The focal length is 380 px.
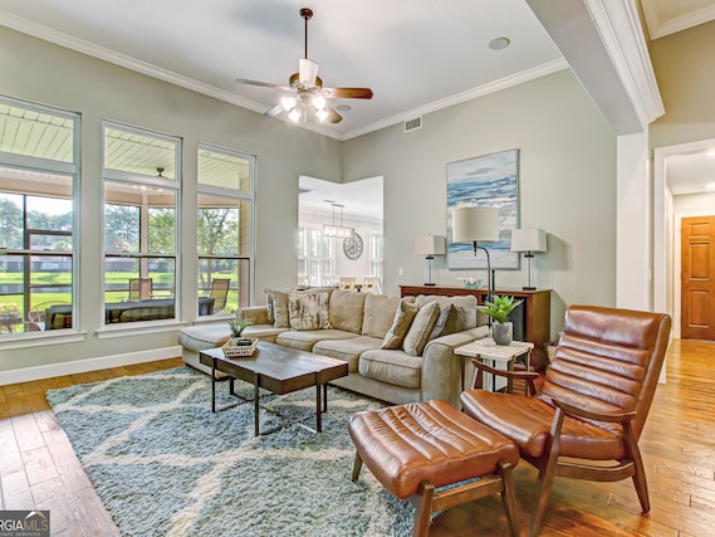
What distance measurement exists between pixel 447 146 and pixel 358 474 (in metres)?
4.55

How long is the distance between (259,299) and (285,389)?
343cm

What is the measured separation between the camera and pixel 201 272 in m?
5.26

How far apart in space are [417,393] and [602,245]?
9.03 ft

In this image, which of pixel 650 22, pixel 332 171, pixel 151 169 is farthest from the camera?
pixel 332 171

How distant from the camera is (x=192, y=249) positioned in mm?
5104

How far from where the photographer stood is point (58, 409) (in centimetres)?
315

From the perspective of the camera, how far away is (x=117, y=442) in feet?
8.41

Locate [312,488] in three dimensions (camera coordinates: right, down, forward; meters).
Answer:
(-0.23, 1.14, 2.00)

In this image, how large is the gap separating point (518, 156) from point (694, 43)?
1.83m

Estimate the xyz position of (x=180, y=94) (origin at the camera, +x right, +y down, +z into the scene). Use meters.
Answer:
(-2.26, -2.22, 4.98)

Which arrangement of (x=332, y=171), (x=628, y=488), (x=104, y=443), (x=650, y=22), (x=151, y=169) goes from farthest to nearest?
(x=332, y=171)
(x=151, y=169)
(x=650, y=22)
(x=104, y=443)
(x=628, y=488)

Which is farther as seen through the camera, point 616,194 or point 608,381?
point 616,194

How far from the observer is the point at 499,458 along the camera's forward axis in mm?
1619

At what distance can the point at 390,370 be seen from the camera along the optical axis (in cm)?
300

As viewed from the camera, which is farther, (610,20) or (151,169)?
(151,169)

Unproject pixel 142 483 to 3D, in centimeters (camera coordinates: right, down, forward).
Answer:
(-113, 114, 207)

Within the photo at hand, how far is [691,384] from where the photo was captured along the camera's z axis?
3.74 m

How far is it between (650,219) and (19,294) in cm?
647

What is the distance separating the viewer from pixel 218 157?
17.9 ft

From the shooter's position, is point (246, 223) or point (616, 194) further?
point (246, 223)

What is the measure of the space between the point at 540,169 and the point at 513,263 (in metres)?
1.17

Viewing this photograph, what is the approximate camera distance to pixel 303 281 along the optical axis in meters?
11.0
